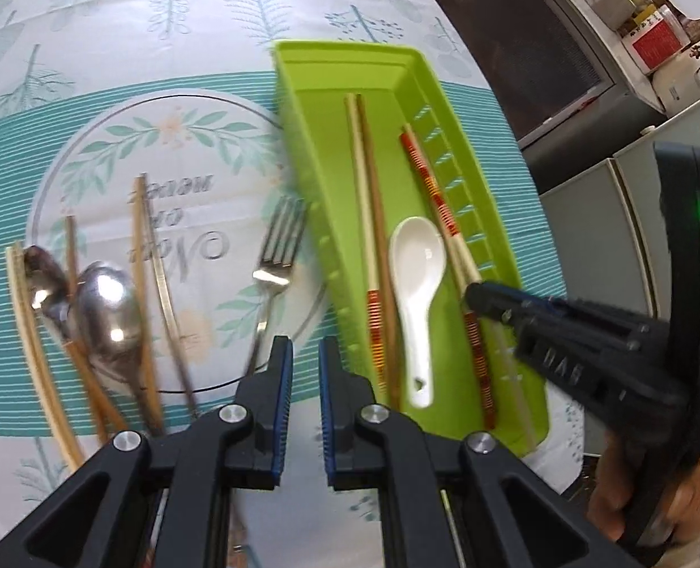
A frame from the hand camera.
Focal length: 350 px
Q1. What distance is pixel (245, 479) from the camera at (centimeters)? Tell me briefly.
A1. Close to 7.0 centimetres.

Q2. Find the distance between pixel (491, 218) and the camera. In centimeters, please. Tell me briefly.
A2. About 21.3 centimetres.

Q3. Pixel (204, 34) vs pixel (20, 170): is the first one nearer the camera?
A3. no

